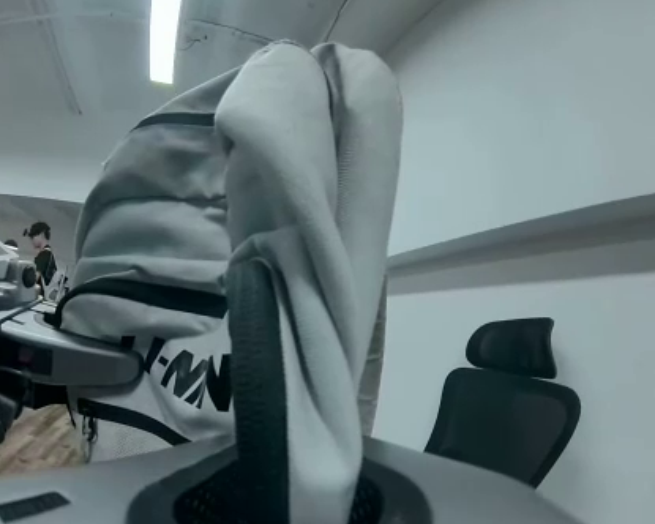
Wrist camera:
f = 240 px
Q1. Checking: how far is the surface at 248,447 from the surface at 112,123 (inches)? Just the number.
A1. 96.9

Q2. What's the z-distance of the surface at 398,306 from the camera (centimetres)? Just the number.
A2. 118.9

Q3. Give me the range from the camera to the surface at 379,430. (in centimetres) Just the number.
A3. 102.7

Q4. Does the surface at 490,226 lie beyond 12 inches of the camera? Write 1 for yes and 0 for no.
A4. 1

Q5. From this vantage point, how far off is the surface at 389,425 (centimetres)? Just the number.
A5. 99.2

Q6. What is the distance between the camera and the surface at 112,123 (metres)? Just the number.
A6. 1.379

